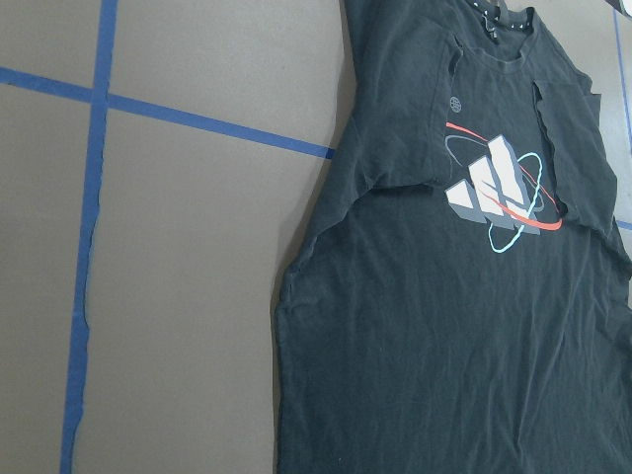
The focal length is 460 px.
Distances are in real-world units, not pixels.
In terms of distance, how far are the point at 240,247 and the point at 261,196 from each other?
0.145 ft

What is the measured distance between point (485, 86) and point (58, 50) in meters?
0.441

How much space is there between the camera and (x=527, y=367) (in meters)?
0.493

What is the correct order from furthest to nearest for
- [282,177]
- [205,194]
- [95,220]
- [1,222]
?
1. [282,177]
2. [205,194]
3. [95,220]
4. [1,222]

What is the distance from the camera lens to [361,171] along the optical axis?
0.391 meters

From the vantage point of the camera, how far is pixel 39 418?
0.822 ft

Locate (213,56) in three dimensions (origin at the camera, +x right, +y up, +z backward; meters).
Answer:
(-0.077, 0.137, -0.345)

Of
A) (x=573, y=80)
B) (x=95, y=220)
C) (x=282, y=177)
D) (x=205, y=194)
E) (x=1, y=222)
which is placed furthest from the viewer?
(x=573, y=80)

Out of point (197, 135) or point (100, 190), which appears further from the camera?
point (197, 135)

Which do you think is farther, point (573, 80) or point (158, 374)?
point (573, 80)

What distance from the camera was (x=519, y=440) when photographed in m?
0.469

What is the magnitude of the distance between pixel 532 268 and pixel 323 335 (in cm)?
30.1

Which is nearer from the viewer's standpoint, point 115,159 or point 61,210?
point 61,210

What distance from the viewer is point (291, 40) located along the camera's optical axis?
0.389 m

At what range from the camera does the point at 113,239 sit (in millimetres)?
286

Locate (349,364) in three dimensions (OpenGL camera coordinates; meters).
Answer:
(0.026, -0.099, -0.365)

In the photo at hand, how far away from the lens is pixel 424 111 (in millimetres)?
463

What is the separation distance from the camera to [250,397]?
1.047 feet

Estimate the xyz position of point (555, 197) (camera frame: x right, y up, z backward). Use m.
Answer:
(0.304, 0.054, -0.583)

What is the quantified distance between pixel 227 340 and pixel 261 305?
35 millimetres

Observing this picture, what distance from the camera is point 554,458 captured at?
0.498m

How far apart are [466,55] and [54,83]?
42.4 centimetres

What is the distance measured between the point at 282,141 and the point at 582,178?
44.8 cm
